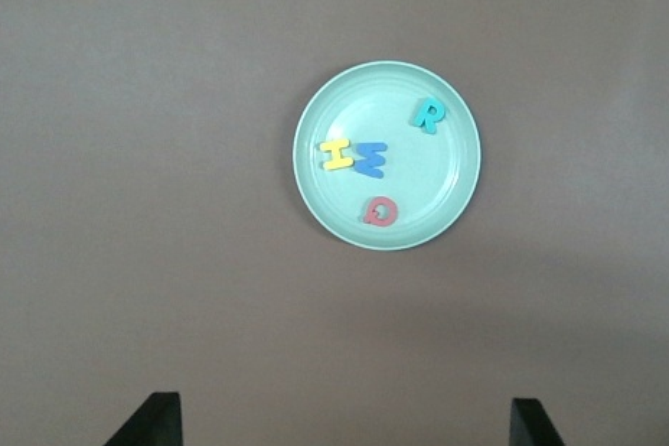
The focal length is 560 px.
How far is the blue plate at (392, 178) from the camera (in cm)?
59.9
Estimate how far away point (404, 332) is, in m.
0.643
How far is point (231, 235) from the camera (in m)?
0.614
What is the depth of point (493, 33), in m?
0.617
